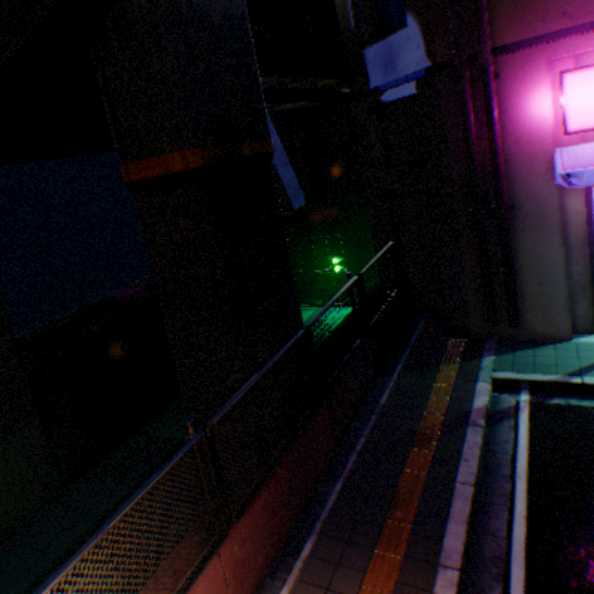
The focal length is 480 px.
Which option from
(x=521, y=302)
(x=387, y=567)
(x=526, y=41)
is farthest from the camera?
(x=521, y=302)

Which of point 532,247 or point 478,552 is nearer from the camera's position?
point 478,552

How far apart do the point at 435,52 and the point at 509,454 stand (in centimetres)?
726

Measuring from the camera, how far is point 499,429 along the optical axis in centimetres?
832

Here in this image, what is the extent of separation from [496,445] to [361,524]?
2.68 metres

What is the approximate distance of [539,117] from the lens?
9075 millimetres

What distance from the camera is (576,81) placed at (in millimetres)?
8731

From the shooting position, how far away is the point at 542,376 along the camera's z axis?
922 cm

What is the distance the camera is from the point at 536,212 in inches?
382

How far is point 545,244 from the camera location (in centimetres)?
985

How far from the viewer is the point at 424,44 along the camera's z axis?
9.48 meters

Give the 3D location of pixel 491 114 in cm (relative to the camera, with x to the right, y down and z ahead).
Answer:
(354, -345, 901)

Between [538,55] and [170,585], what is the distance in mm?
9765

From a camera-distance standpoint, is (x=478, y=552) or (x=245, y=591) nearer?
(x=245, y=591)

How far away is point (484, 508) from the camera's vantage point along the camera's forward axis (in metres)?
6.82

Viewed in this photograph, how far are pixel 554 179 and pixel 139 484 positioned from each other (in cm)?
1647

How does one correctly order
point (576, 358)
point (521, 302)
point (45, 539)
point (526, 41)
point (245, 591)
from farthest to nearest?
point (45, 539) → point (521, 302) → point (576, 358) → point (526, 41) → point (245, 591)

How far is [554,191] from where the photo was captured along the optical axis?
31.0 feet

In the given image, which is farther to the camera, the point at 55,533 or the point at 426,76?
the point at 55,533

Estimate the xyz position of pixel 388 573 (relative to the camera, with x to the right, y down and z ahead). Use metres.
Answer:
(0.95, 3.02, 5.83)

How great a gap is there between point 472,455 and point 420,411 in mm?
1365

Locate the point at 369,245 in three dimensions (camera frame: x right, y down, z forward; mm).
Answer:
(5735, -4583, 40550)

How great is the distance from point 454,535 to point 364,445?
205 centimetres
